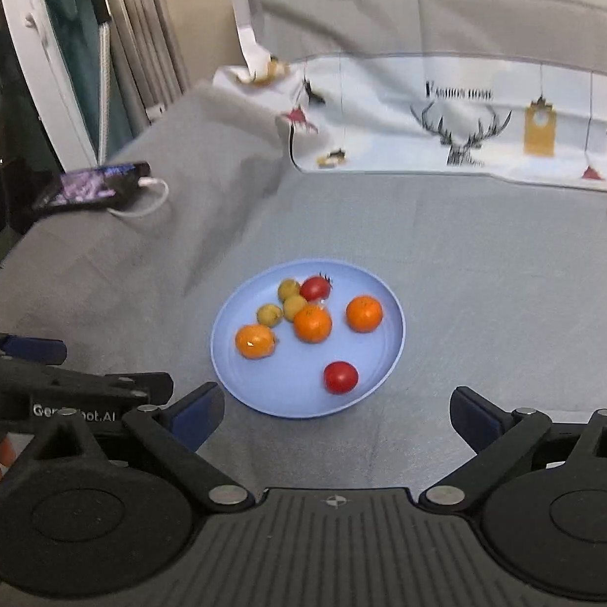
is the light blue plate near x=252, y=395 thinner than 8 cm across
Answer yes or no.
no
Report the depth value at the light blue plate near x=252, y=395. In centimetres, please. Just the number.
34.6
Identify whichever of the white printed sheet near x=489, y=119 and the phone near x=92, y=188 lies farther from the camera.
white printed sheet
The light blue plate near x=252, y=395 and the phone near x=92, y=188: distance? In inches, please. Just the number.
11.9
